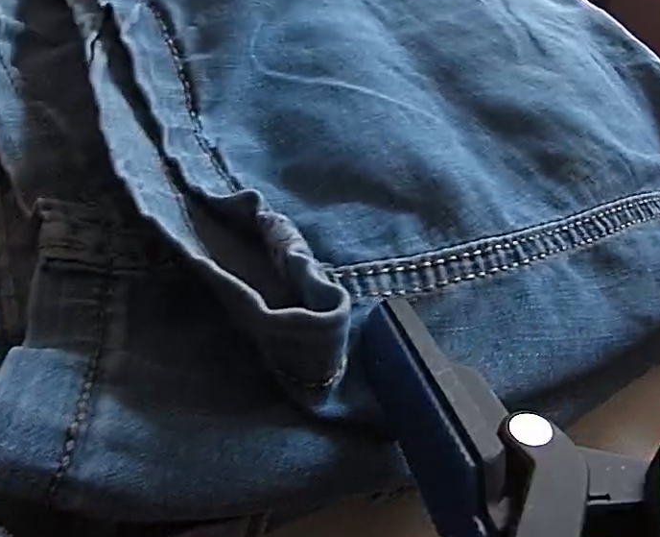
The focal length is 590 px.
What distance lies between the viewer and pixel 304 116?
15.7cm

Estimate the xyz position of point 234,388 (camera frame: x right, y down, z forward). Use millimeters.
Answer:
(-17, 23, 112)

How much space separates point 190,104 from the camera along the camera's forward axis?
0.478ft

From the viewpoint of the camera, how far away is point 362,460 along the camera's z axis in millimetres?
111

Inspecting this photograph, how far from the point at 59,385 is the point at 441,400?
66 millimetres

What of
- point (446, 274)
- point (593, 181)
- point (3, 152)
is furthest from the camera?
point (593, 181)

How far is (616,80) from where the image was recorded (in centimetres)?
23.1

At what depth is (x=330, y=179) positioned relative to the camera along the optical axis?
0.491 ft

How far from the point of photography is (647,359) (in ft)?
0.539

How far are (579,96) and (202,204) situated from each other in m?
0.158

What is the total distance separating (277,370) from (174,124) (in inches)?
2.58

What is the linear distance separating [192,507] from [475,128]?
0.139 meters

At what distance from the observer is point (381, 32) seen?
200 millimetres

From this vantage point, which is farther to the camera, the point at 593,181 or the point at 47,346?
the point at 593,181

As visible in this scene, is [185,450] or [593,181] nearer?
[185,450]

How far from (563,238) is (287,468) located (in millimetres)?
103

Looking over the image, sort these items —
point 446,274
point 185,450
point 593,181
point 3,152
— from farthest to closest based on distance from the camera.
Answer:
point 593,181
point 446,274
point 3,152
point 185,450

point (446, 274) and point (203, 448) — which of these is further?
point (446, 274)

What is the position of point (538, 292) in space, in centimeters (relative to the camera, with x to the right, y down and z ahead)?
(5.5, 0.8, 14.9)

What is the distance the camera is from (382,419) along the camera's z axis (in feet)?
0.373

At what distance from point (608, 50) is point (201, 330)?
9.13 inches

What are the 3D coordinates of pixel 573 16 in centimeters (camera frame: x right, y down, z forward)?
(12.6, -11.4, 25.8)

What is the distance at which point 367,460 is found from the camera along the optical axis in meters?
0.111
